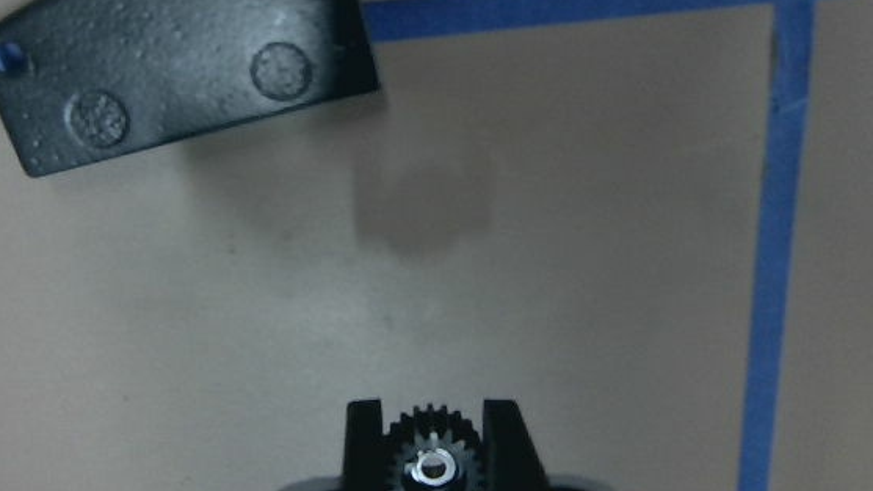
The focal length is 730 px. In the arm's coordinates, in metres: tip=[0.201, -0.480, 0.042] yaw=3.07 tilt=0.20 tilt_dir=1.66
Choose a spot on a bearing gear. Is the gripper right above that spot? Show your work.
Bearing gear: at (436, 468)
Where the gripper would land: (432, 445)
Gap right in the image: about 0.000 m
Gap up in the image: about -0.001 m
Image right, in the arm's axes = (cos(yaw), sin(yaw)) = (cos(3.07), sin(3.07)) = (-0.997, 0.072)
Image up, in the arm's axes = (-sin(yaw), cos(yaw)) = (-0.072, -0.997)
Move = gap right * image right + gap up * image up = 0.000 * (-0.997, 0.072) + (-0.001) * (-0.072, -0.997) = (0.000, 0.001) m
New position = tip + move = (0.201, -0.480) + (0.000, 0.001) = (0.201, -0.479) m
Distance to move = sqrt(0.000^2 + 0.001^2) = 0.001 m
Lined up (within 0.02 m)? 0.001 < 0.02, so yes
